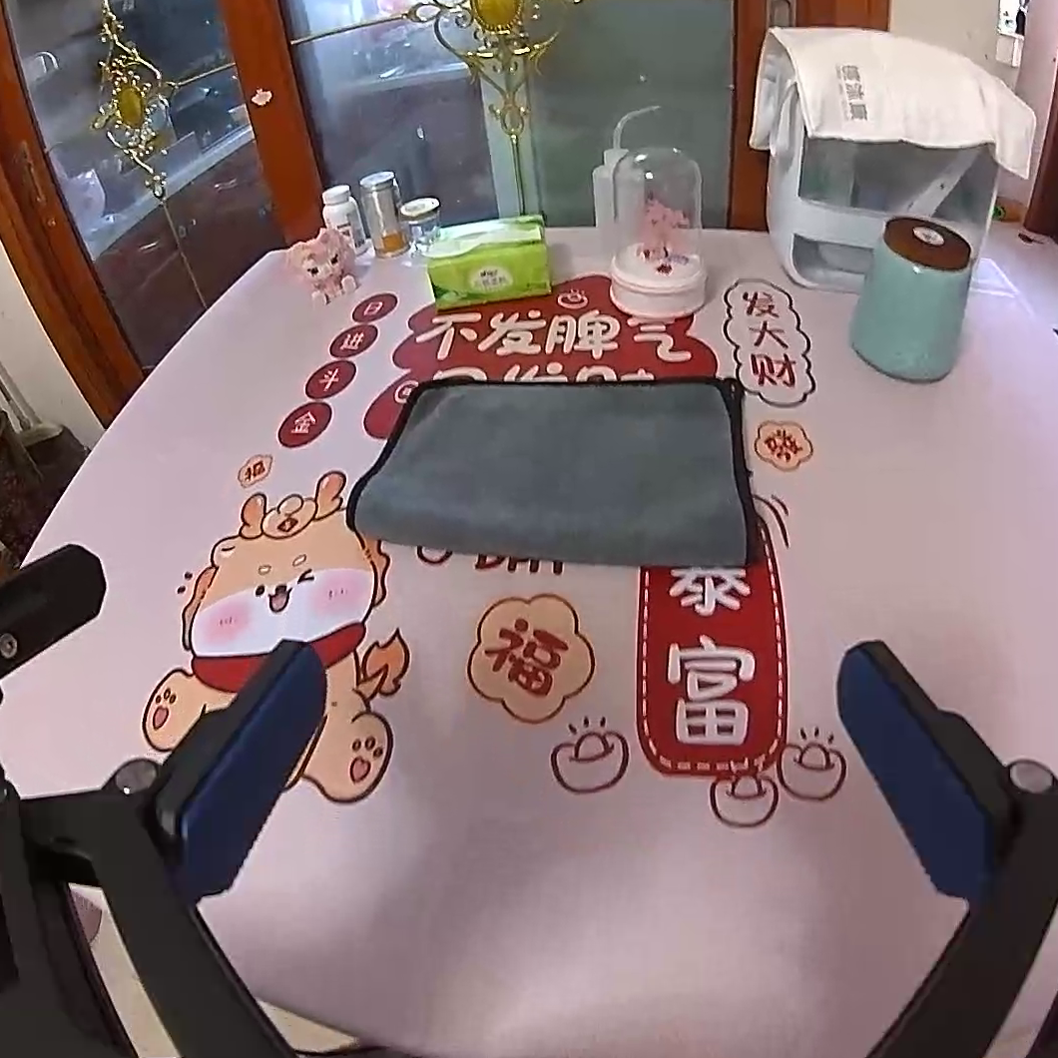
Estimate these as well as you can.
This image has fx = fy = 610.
(1) After rotating the frame by 180°, which direction from the green tissue pack @ (476, 264), left or right, would you look to find the brown lid @ (919, 241)? Return JSON.
Solution: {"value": "left"}
(2) If the two vertical halves of the frame changed places, would the white appliance @ (875, 128) be found to the right of the centre line? Return JSON.
Solution: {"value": "no"}
(3) Cutting a taut straight cable from the camera to each object, which object, the pink toy @ (326, 259) or the brown lid @ (919, 241), gets the longer cable? Return JSON.
Solution: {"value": "the pink toy"}
(4) If someone said the brown lid @ (919, 241) is to the right of the pink toy @ (326, 259) in this photo, would they be wrong? Return JSON.
Solution: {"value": "no"}
